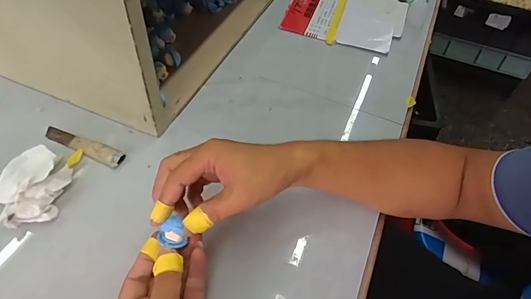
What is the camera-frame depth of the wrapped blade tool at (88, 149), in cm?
49.8
